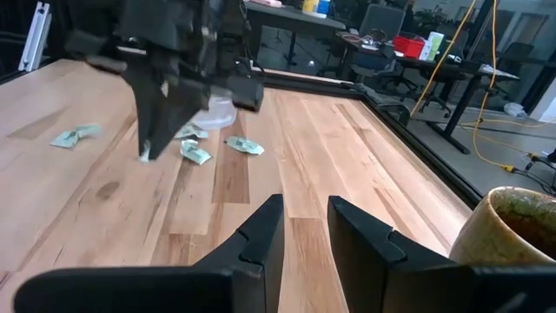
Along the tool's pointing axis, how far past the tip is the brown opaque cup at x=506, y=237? about 2.1 in
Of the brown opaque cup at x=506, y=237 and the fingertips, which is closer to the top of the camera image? the fingertips
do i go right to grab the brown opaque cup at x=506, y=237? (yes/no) yes
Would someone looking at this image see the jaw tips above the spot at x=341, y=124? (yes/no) no
